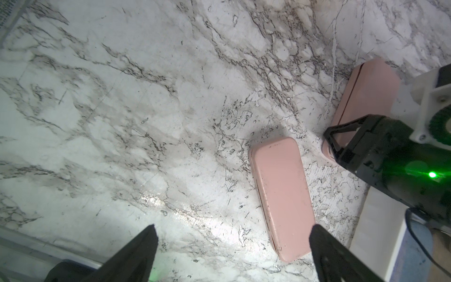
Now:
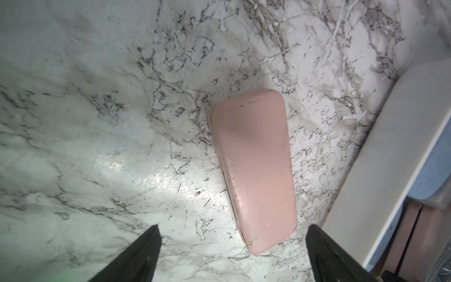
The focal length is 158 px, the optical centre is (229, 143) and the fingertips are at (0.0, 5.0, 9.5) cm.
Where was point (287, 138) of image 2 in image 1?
[302, 168]
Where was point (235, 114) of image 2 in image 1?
[266, 152]
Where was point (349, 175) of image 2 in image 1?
[365, 204]
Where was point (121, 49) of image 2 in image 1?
[205, 120]
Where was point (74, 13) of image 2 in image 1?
[188, 107]
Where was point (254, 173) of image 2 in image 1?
[280, 191]
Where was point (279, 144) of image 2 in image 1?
[296, 172]
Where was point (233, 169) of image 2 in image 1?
[266, 187]
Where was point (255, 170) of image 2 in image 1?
[280, 189]
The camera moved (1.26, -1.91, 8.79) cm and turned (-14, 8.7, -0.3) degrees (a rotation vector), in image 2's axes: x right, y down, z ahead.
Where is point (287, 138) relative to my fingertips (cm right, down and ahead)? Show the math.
In image 1: (302, 168)
Lens distortion: small
Without the rotation = (302, 168) rotated by (14, -8.7, 0.3) degrees = (274, 129)
Shift in x = 274 - 287 = -13 px
Pixels from centre = 274 - 229 = 45 px
Depth = (focal length × move right - pixels from centre × move ahead) / shift = (158 × 1.26 - 45 × 8.79) / (-13) = (199.08 - 395.55) / (-13) = -196.47 / (-13) = 15.1 cm
Right of the camera = (x - centre x) × depth / focal length = (287 - 229) × 15.1 / 158 = 5.5 cm
Down from the camera = (y - centre y) × depth / focal length = (138 - 143) × 15.1 / 158 = -0.5 cm
From the fingertips = (right, down, depth) - fingertips = (5.5, -0.5, 15.1) - (0.0, 5.0, 9.5) = (5.5, -5.5, 5.6) cm
Between the fingers? no
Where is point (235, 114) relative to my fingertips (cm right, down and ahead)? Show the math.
In image 1: (266, 152)
Lens distortion: small
Without the rotation = (266, 152) rotated by (14, -8.7, 0.3) degrees = (242, 113)
Shift in x = 242 - 235 = 7 px, too small to triangulate
Depth ≈ 12.6 cm
Right of the camera ≈ 0.5 cm
Down from the camera ≈ -2.1 cm
From the fingertips = (right, down, depth) - fingertips = (0.5, -2.1, 12.6) - (0.0, 5.0, 9.5) = (0.5, -7.1, 3.1) cm
Between the fingers? no
